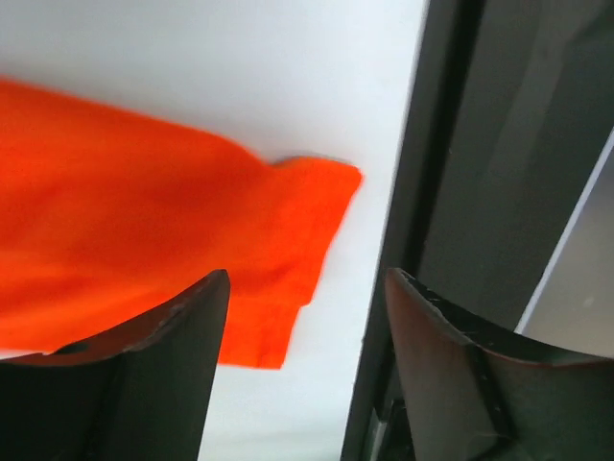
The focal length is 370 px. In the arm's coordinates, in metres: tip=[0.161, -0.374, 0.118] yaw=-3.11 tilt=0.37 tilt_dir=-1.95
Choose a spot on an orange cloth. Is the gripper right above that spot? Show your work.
Orange cloth: at (125, 206)
Where the gripper would land: (282, 178)
Gap right in the image: about -0.094 m
Gap up in the image: about -0.010 m
Image right, in the arm's axes = (cos(yaw), sin(yaw)) = (cos(-3.11), sin(-3.11)) = (-1.000, -0.032)
Image up, in the arm's axes = (-sin(yaw), cos(yaw)) = (0.032, -1.000)
Move = gap right * image right + gap up * image up = -0.094 * (-1.000, -0.032) + (-0.010) * (0.032, -1.000) = (0.094, 0.013) m
Goal = tip + move = (0.161, -0.374) + (0.094, 0.013) = (0.255, -0.361) m
Distance to move = sqrt(0.094^2 + 0.013^2) = 0.095 m
Lined up (within 0.02 m)? 0.095 >= 0.02, so no
